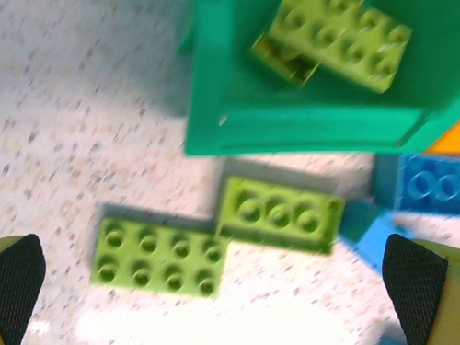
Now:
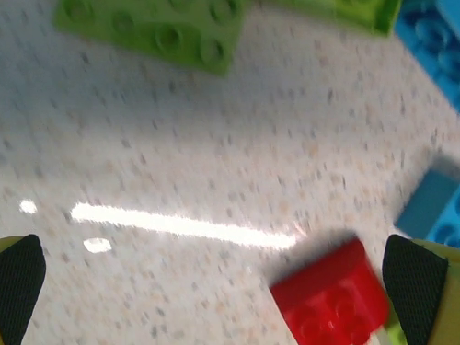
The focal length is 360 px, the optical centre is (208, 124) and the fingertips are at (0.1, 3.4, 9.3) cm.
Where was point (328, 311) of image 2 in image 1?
out of view
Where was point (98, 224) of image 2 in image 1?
out of view
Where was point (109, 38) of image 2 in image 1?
[130, 282]
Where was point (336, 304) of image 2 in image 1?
out of view
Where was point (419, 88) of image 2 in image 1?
[363, 275]
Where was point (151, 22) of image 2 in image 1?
[160, 267]
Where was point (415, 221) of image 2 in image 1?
out of view
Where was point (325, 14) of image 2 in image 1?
[284, 241]
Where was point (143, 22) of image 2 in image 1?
[154, 268]
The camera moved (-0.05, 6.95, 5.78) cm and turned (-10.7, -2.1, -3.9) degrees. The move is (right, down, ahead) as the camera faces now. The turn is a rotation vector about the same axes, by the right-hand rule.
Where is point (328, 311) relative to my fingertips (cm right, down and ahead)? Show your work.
Match in image 1: out of view, so can't triangulate
Depth ≈ 14.8 cm
Right of the camera = (x - centre x) * depth / focal length = (328 - 208) * 14.8 / 360 = 4.9 cm
Down from the camera = (y - centre y) * depth / focal length = (311 - 124) * 14.8 / 360 = 7.7 cm
From the fingertips = (right, down, depth) - fingertips = (4.9, 7.7, 14.8) - (0.1, 3.4, 9.3) = (4.8, 4.3, 5.5) cm
Is that point where the fingertips would close? no
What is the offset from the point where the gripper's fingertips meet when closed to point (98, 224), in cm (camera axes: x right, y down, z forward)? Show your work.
Match in image 1: out of view, so can't triangulate
Depth ≈ 14.6 cm
Right of the camera = (x - centre x) * depth / focal length = (98 - 208) * 14.6 / 360 = -4.5 cm
Down from the camera = (y - centre y) * depth / focal length = (224 - 124) * 14.6 / 360 = 4.1 cm
From the fingertips = (right, down, depth) - fingertips = (-4.5, 4.1, 14.6) - (0.1, 3.4, 9.3) = (-4.6, 0.7, 5.3) cm
Is that point where the fingertips would close? no
